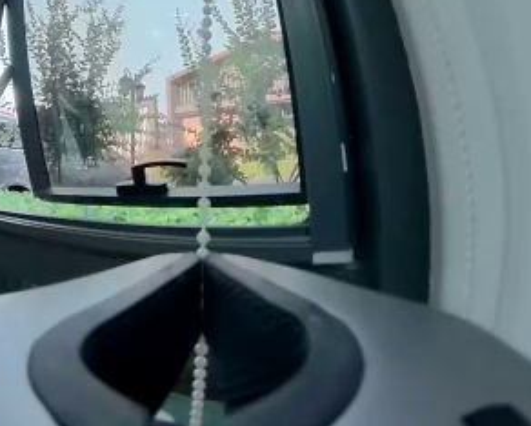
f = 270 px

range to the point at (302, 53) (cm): 21
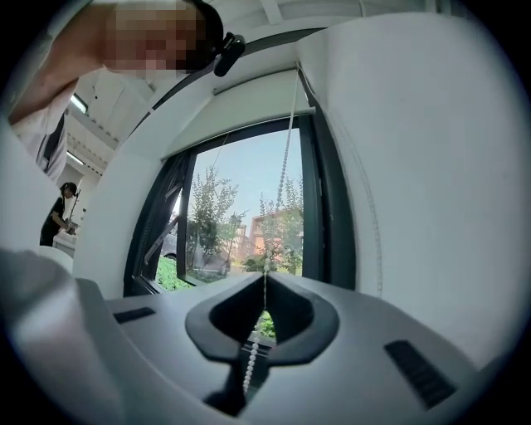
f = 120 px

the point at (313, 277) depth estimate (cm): 19
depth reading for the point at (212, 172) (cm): 63
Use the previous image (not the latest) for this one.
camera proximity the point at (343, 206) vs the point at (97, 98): point at (343, 206)
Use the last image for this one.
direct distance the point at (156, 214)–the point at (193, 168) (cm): 34
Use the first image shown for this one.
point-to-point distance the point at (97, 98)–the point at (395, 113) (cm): 54
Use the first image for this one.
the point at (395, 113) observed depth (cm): 18
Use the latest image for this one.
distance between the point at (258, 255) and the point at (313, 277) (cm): 29
